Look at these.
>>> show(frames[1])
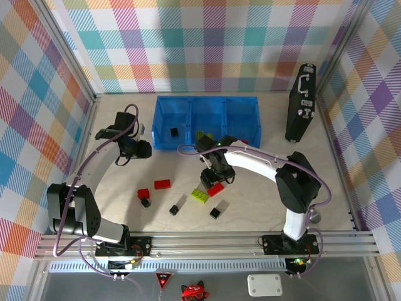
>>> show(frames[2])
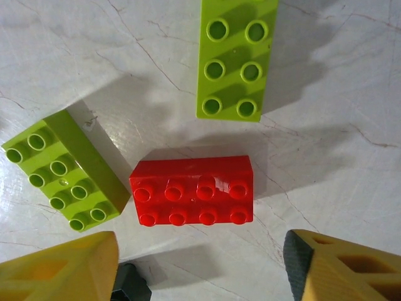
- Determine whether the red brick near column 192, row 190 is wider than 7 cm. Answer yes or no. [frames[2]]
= No
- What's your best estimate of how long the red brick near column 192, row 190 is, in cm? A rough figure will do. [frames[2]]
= 6
